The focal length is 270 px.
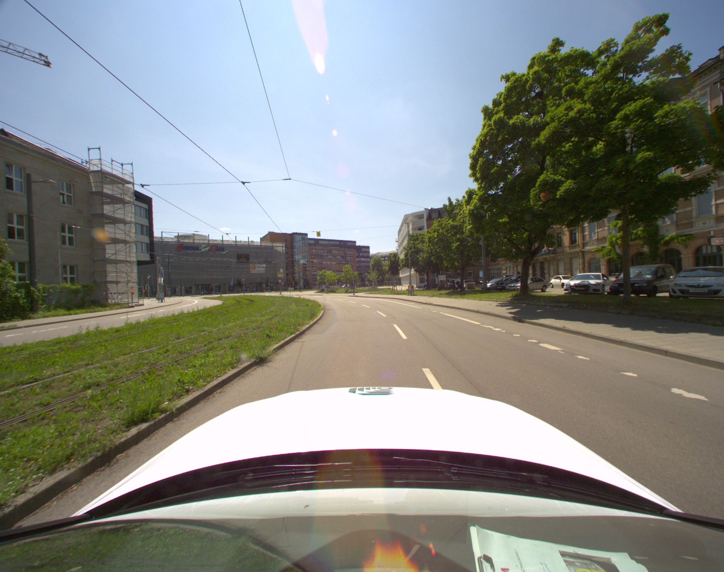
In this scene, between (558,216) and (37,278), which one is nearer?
(558,216)

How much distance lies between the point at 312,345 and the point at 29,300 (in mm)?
21424

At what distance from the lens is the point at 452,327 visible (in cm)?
979

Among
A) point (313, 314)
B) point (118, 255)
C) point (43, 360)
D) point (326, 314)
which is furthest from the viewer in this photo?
point (118, 255)

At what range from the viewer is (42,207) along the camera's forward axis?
21.3 meters

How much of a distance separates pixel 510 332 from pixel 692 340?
3.72 metres

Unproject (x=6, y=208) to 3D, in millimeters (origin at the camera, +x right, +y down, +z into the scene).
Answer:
(-25560, -5317, 19174)

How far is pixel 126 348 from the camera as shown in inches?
247

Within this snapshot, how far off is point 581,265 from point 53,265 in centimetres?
5291

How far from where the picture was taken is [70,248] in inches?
913

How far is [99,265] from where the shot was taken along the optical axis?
80.7ft

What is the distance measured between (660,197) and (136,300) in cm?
3860

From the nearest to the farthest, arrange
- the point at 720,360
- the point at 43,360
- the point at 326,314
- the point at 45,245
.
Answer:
the point at 720,360 → the point at 43,360 → the point at 326,314 → the point at 45,245

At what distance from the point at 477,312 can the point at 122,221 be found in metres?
33.1

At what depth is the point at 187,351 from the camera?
5.64 metres

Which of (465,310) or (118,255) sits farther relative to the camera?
(118,255)

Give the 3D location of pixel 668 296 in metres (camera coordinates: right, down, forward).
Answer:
(12.46, 0.50, 11.20)

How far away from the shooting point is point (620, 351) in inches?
233

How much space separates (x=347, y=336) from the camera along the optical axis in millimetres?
8080

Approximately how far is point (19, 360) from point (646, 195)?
1828cm

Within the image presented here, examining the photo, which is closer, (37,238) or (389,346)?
(389,346)

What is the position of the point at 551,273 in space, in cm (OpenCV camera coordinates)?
(2662, -157, 3903)

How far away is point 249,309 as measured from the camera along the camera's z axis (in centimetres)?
1748
